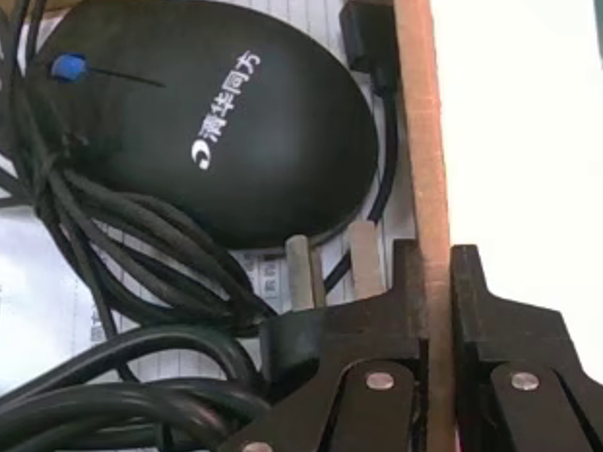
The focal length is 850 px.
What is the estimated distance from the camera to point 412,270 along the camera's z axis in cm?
14.7

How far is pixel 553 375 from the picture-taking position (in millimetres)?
111

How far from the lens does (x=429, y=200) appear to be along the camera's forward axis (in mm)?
153

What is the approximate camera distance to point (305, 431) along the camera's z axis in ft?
0.341

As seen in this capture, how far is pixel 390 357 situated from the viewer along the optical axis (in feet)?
0.394
